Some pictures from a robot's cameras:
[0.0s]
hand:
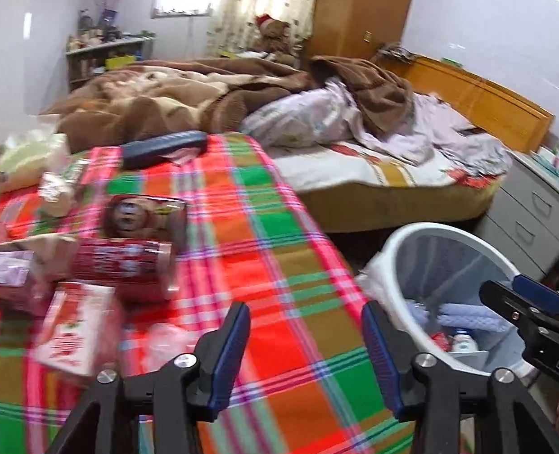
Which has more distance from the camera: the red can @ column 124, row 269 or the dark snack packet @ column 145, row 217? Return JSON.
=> {"answer": "dark snack packet"}
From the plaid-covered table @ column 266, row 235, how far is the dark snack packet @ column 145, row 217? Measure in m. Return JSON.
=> {"answer_m": 0.125}
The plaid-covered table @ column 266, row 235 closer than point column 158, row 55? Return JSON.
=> {"answer": true}
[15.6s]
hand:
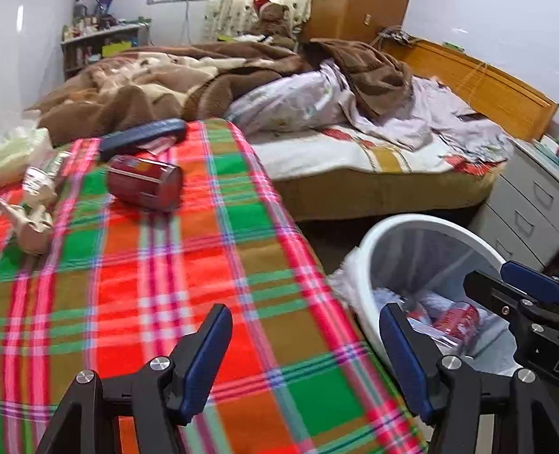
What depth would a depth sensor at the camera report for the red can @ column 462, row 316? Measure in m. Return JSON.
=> {"answer_m": 0.258}
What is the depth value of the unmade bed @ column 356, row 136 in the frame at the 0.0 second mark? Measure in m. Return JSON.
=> {"answer_m": 0.877}
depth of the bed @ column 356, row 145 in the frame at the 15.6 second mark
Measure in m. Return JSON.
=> {"answer_m": 0.723}
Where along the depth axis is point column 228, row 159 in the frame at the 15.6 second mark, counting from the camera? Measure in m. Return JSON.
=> {"answer_m": 0.375}
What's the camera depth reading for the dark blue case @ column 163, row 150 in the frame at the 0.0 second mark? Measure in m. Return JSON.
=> {"answer_m": 0.378}
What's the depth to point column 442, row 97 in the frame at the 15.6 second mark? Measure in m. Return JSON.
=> {"answer_m": 1.111}
